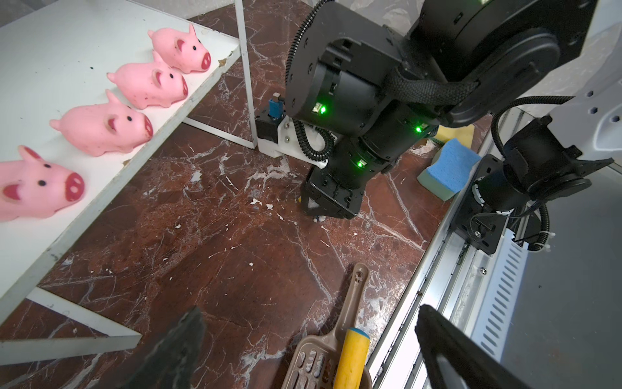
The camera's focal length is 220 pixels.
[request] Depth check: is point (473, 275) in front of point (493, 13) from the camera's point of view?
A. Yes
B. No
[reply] B
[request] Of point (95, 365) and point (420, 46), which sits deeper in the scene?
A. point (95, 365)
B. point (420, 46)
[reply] A
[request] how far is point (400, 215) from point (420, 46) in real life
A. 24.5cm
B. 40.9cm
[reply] A
